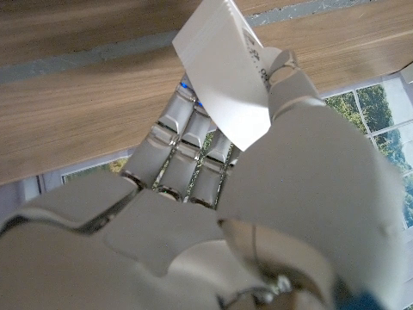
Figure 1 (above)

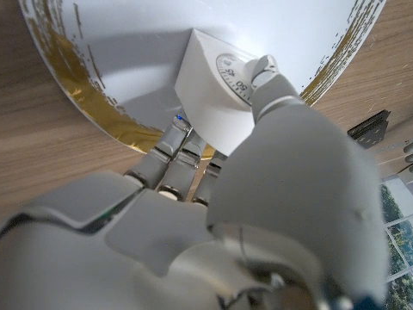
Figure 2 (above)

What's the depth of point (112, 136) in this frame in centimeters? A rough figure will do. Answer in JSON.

{"value_cm": 19}

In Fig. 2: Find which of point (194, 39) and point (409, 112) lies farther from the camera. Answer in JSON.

{"value": "point (409, 112)"}

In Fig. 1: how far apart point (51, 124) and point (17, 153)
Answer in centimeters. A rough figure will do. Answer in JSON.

{"value_cm": 8}

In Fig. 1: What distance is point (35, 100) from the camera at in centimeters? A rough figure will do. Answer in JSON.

{"value_cm": 21}

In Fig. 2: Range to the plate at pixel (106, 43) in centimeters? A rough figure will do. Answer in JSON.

{"value_cm": 14}

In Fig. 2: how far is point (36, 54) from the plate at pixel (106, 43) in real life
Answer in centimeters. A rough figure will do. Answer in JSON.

{"value_cm": 5}

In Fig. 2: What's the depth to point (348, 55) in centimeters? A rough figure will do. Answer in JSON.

{"value_cm": 20}

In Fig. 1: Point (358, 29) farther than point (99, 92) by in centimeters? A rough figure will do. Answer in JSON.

{"value_cm": 8}

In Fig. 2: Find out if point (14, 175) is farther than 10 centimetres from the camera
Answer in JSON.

{"value": true}

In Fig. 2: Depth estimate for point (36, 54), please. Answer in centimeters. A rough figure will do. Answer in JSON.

{"value_cm": 13}

